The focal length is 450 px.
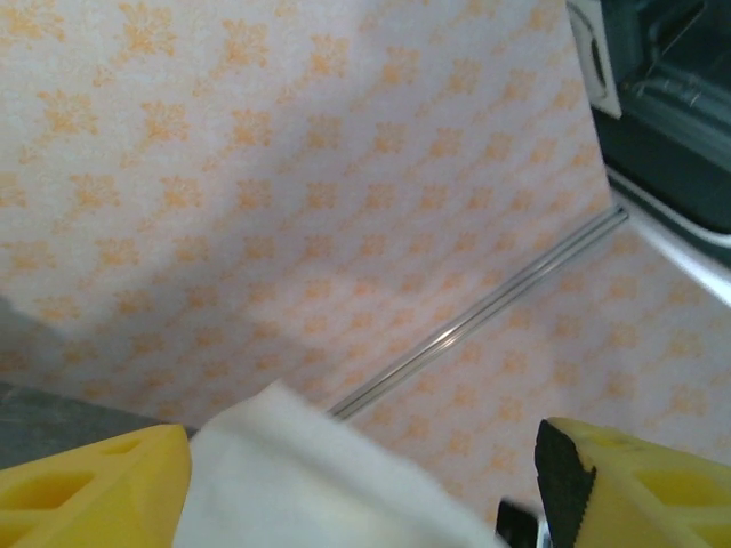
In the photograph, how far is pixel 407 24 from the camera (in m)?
0.52

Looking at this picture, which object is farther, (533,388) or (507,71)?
(533,388)

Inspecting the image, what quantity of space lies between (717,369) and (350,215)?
639 millimetres

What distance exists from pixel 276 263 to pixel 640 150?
3387 millimetres

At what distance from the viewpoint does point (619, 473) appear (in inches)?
2.62

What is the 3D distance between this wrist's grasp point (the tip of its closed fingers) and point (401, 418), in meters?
0.94

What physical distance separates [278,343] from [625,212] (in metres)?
0.72

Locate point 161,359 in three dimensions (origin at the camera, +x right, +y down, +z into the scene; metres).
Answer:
(-0.333, 0.141, 0.750)

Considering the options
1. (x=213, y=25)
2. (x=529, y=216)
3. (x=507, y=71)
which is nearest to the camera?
(x=213, y=25)

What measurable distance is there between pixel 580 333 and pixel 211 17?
31.16 inches

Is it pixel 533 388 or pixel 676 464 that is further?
pixel 533 388

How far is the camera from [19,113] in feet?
1.46

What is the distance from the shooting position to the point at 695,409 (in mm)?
711

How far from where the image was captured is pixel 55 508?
0.202 ft

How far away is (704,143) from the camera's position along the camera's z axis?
2844mm

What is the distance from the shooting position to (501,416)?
873mm

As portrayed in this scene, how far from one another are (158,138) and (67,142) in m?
0.09

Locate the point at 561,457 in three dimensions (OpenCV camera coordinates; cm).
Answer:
(3.7, 3.3, 8.1)

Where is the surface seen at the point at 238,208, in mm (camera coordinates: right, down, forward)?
(-165, -91, 610)

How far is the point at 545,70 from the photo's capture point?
629 mm

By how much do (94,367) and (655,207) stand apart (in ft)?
11.17

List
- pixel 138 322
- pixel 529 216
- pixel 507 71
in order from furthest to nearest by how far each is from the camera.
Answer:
pixel 529 216 > pixel 138 322 > pixel 507 71

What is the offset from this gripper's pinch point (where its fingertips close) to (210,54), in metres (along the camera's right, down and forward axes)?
(-0.159, -0.268, 0.377)

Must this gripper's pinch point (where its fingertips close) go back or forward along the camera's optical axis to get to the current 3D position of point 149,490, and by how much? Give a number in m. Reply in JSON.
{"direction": "back", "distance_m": 0.019}

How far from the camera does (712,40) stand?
8.500ft

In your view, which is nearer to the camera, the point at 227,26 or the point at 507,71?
the point at 227,26

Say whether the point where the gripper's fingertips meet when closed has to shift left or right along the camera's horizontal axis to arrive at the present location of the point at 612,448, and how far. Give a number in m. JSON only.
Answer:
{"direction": "right", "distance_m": 0.041}
